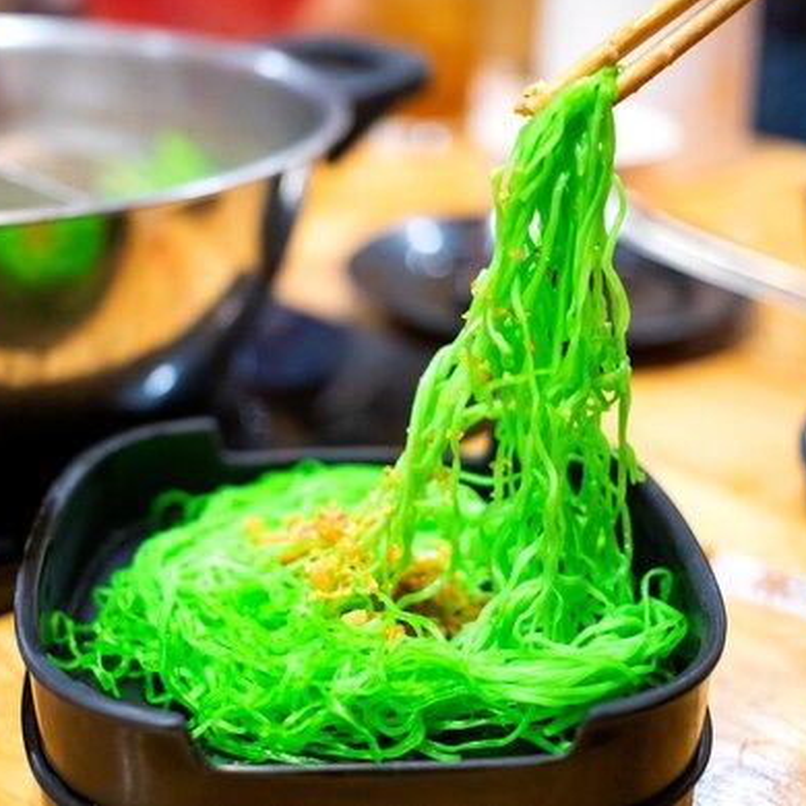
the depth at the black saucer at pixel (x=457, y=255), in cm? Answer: approximately 81.1 cm
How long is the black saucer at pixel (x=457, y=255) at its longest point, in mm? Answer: approximately 148 mm
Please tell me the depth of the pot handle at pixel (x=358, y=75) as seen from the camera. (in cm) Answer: approximately 73.8 cm
